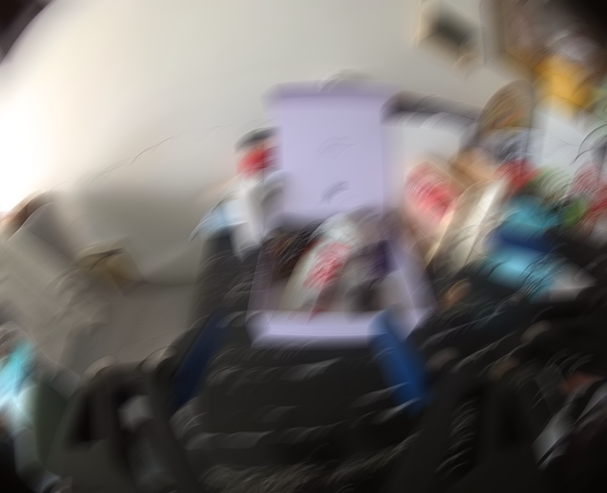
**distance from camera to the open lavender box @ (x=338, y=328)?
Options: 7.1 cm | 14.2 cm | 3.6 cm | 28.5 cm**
28.5 cm

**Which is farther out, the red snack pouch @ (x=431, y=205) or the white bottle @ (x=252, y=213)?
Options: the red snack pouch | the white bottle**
the white bottle

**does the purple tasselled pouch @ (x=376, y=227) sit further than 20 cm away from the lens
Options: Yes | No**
Yes

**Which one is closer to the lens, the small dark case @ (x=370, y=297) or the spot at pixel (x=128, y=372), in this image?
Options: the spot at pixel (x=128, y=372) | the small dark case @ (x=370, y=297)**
the spot at pixel (x=128, y=372)

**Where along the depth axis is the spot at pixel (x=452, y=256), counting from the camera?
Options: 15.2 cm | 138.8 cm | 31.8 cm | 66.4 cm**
31.8 cm

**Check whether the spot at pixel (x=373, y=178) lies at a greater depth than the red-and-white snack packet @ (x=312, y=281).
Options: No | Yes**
Yes

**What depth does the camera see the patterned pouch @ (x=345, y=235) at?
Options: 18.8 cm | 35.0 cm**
35.0 cm

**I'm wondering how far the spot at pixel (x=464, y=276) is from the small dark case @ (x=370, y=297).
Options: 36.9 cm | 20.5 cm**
20.5 cm

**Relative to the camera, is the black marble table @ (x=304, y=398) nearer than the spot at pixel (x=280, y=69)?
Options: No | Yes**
Yes

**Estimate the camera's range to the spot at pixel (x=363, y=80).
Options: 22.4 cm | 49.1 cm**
49.1 cm

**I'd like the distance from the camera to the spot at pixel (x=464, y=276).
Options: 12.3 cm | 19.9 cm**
12.3 cm

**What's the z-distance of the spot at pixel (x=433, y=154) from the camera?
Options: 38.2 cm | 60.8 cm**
38.2 cm

